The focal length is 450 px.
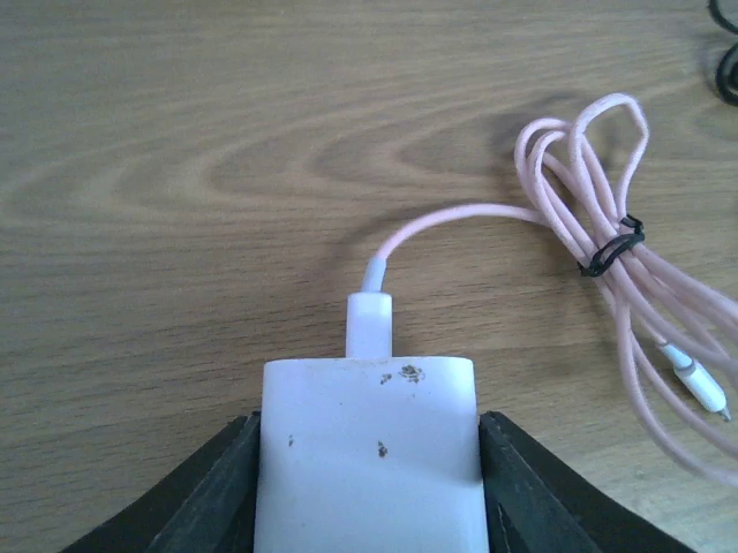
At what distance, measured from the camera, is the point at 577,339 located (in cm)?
12.3

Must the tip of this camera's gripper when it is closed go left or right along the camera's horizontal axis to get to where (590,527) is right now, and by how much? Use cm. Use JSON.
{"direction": "right", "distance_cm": 2.8}

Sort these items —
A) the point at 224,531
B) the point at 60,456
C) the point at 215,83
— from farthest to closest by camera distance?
1. the point at 215,83
2. the point at 60,456
3. the point at 224,531

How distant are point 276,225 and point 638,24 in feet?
0.450

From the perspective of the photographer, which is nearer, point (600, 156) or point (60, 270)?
point (60, 270)

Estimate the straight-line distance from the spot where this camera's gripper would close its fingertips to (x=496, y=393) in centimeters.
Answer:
4.0

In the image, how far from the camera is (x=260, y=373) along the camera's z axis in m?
0.109

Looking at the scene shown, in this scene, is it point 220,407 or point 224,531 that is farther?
point 220,407

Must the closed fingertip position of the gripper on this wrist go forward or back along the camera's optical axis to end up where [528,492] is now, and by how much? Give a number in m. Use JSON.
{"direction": "back", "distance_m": 0.024}

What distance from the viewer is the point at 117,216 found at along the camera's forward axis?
111mm

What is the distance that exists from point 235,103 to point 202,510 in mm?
100

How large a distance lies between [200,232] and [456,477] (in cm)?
8.2

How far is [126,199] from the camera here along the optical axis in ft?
0.369

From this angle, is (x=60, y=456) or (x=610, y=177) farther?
(x=610, y=177)

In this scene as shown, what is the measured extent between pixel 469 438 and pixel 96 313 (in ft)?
0.292

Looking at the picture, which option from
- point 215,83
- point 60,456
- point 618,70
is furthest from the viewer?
point 618,70

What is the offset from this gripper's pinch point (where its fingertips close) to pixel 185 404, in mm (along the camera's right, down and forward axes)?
(-43, -5, 10)

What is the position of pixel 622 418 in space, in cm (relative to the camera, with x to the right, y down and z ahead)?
(6.9, 3.7, 12.1)

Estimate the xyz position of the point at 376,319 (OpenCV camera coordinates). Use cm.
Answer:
(0.2, 0.8, 9.8)

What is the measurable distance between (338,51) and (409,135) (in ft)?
0.106

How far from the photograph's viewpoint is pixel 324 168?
12.2cm

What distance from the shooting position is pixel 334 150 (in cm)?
12.3

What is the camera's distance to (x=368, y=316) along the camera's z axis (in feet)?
0.322

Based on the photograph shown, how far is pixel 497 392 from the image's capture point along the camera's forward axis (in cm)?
11.7

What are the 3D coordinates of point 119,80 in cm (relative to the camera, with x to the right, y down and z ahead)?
(-6.5, -5.3, 11.8)

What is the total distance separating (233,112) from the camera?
121 millimetres
